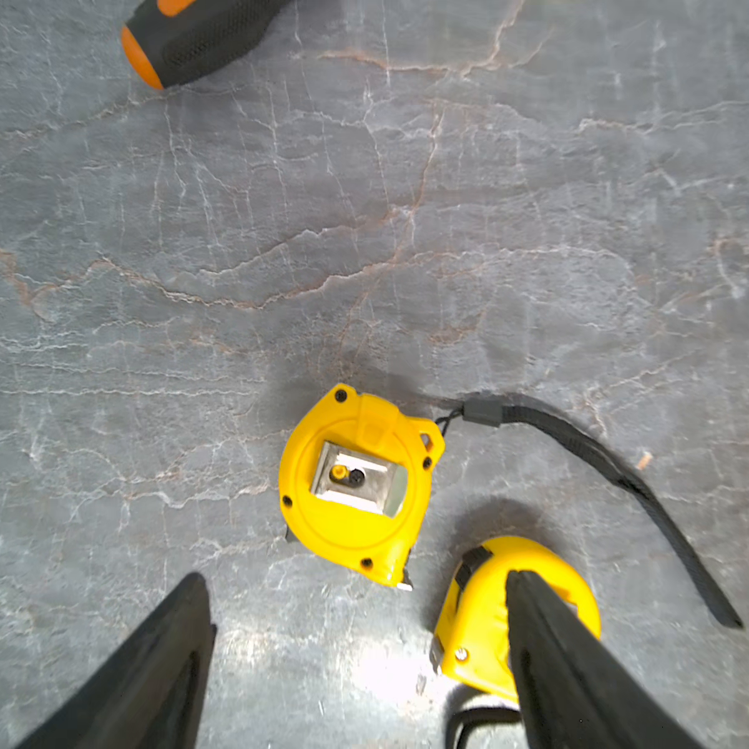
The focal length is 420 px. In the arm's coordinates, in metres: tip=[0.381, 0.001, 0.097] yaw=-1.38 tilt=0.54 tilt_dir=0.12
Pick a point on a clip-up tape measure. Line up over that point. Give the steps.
Clip-up tape measure: at (357, 482)
Spot straight below the gripper: (345, 521)
Gap right in the picture ≈ 0.004 m
Gap up in the picture ≈ 0.014 m
Picture right, in the arm's axes = (cos(yaw), sin(yaw)) = (cos(-1.38), sin(-1.38)) = (0.190, -0.982)
Picture up, in the arm's axes = (-sin(yaw), cos(yaw)) = (0.982, 0.190)
Move = gap right × picture right + gap up × picture up = 0.004 × (0.190, -0.982) + 0.014 × (0.982, 0.190) = (0.015, -0.001) m
Target = tip + move = (0.381, 0.001) + (0.015, -0.001) = (0.396, 0.000) m
Length of the move = √(0.015² + (-0.001)²) = 0.015 m
Lined up before the move (within 0.02 m)? 0.015 < 0.02, so yes
